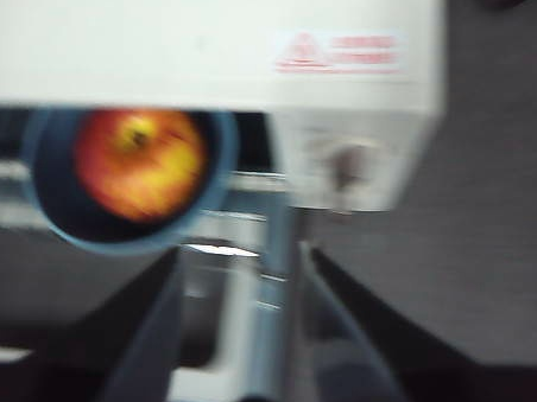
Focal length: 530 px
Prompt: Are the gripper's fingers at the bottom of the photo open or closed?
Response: Open

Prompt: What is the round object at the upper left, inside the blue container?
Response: A red and yellow apple

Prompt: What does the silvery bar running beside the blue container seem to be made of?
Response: Shiny metal

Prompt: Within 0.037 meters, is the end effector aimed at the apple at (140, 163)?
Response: no

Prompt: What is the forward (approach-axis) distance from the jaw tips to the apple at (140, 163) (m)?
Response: 0.15

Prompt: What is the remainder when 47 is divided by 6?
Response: The remainder is 5, because 6 times 7 is 42 and 47 minus 42 is 5.

